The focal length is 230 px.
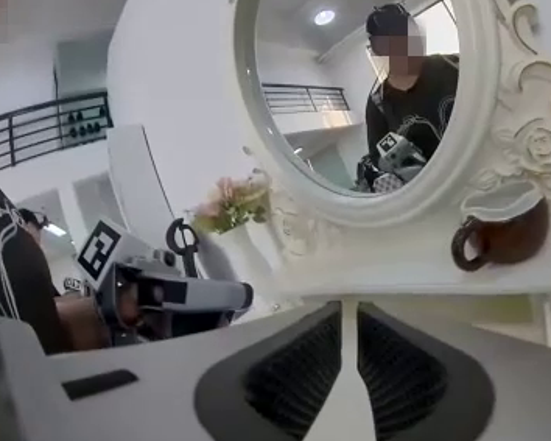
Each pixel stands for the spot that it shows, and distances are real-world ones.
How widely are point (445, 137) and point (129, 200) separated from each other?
1770 millimetres

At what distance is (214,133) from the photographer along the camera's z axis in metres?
0.736

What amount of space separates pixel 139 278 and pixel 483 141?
0.412m

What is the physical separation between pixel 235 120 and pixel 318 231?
1.182 ft

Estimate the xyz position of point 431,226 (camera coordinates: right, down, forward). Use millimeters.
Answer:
(237, 15, 308)

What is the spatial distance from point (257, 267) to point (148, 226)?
121.2 cm

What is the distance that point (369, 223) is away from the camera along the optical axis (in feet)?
1.266

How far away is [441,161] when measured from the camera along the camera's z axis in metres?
0.248

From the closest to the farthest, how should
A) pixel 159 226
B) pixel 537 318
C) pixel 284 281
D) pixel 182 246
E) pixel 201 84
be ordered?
pixel 537 318 < pixel 284 281 < pixel 201 84 < pixel 182 246 < pixel 159 226

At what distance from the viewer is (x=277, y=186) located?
55.3 centimetres

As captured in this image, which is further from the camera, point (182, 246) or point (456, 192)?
point (182, 246)

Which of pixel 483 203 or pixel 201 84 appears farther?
pixel 201 84

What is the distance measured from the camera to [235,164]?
0.687 m

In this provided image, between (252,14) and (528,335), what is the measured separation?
787mm

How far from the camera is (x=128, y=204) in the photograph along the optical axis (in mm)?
1539

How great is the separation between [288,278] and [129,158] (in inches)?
61.87

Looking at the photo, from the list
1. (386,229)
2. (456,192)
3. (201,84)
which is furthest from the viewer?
(201,84)

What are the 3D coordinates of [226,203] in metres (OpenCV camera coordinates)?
(-0.127, -0.043, 0.627)

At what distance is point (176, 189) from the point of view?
4.386 ft

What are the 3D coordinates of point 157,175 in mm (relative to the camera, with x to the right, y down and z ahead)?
(-827, -293, 1635)

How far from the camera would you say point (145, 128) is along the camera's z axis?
1.561m

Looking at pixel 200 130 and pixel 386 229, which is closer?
pixel 386 229

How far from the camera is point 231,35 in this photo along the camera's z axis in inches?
19.06
